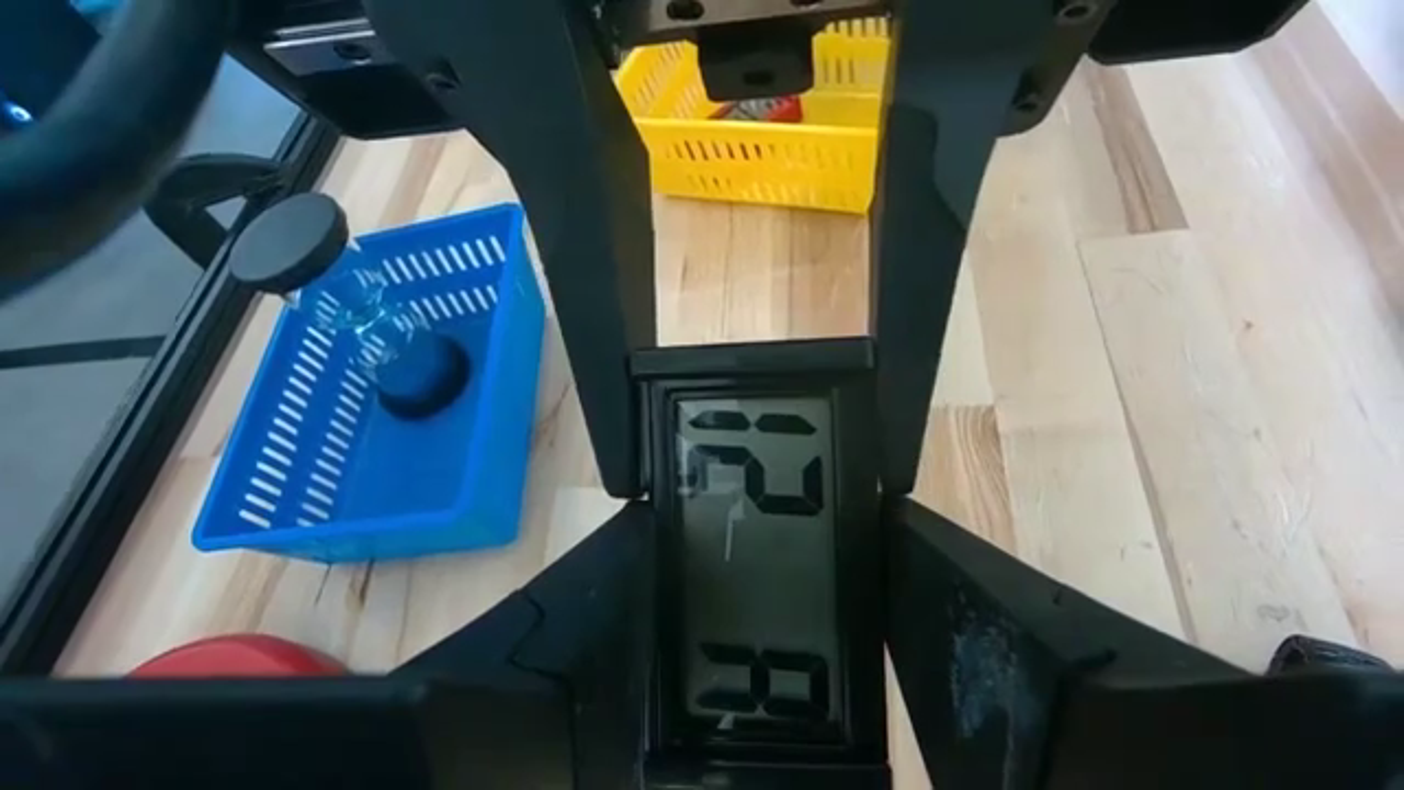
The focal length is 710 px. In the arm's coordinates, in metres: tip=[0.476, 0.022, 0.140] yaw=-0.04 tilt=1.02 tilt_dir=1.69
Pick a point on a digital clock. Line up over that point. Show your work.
Digital clock: pixel (753, 576)
Spot straight below the gripper: (772, 526)
Gap right in the image ≈ -0.002 m
Gap up in the image ≈ -0.011 m
Image right, in the arm's axes = (cos(yaw), sin(yaw)) = (cos(-0.04), sin(-0.04)) = (0.999, -0.040)
Image up, in the arm's axes = (-sin(yaw), cos(yaw)) = (0.040, 0.999)
Move = gap right × image right + gap up × image up = -0.002 × (0.999, -0.040) + (-0.011) × (0.040, 0.999) = (-0.002, -0.011) m
New position = tip + move = (0.476, 0.022) + (-0.002, -0.011) = (0.474, 0.011) m
Distance to move = √((-0.002)² + (-0.011)²) = 0.011 m
Already lined up (within 0.02 m)? 0.011 < 0.02, so yes
